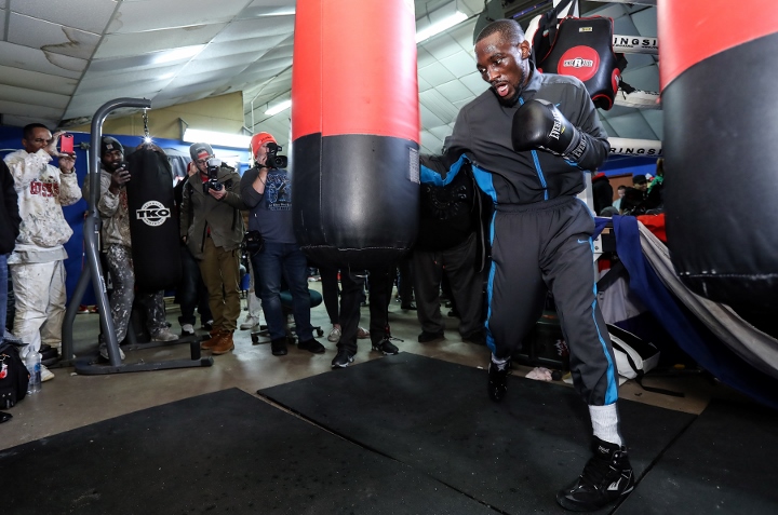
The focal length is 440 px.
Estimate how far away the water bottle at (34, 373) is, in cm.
272.1
